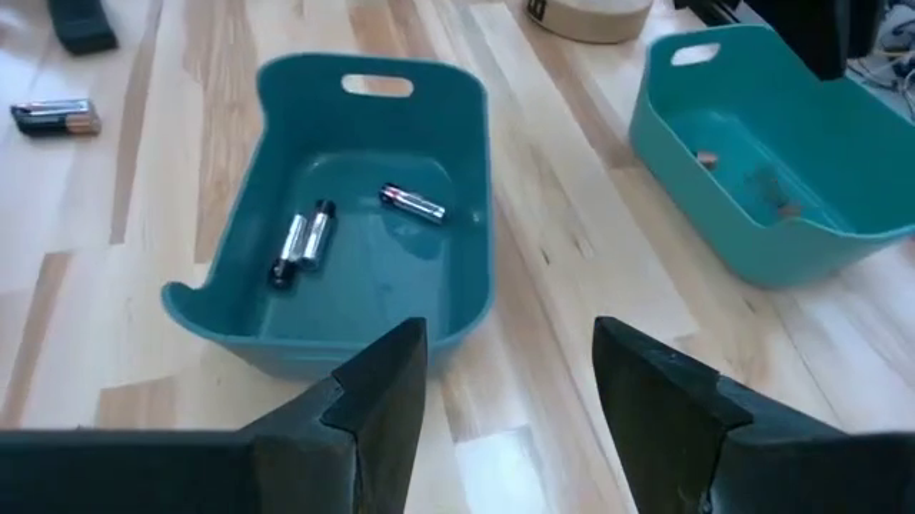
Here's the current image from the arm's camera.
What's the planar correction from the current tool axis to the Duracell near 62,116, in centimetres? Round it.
31 centimetres to the left and 4 centimetres up
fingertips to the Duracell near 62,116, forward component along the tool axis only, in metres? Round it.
0.26 metres
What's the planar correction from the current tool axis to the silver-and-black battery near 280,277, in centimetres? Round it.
12 centimetres to the left and 5 centimetres down
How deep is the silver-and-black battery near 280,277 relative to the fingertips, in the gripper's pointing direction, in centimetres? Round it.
16 centimetres
